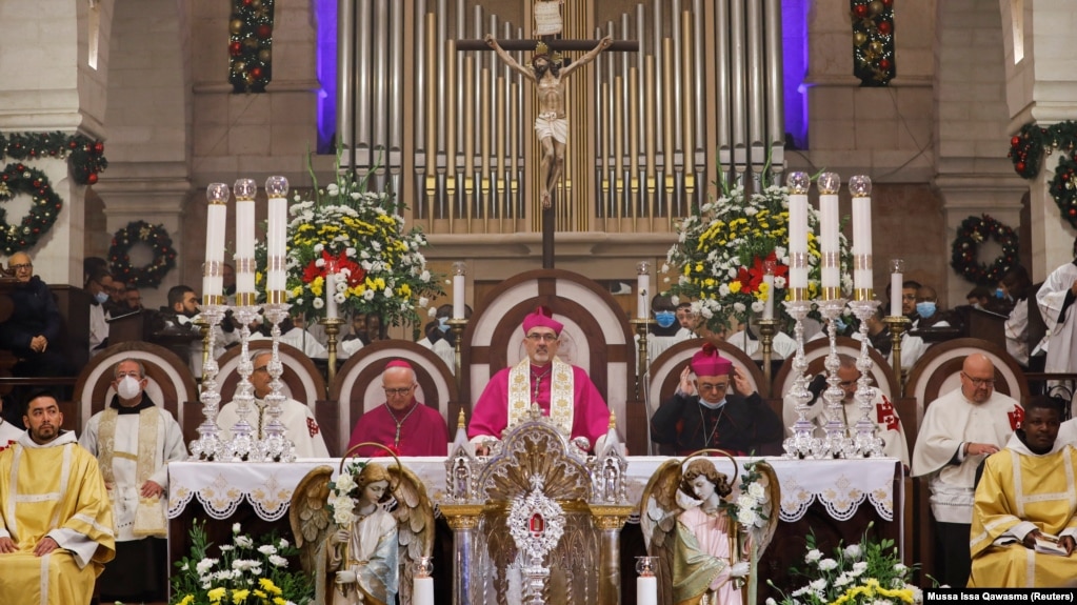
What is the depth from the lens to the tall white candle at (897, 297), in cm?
983.6
